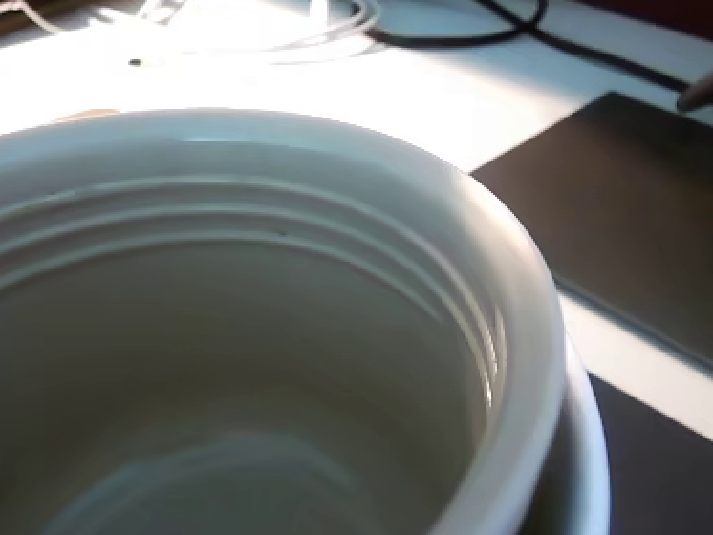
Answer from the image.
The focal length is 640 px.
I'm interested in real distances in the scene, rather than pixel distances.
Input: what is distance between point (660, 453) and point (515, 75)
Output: About 0.256 metres
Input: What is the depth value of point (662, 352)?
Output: About 0.194 metres
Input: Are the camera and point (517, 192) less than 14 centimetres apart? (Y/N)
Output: N
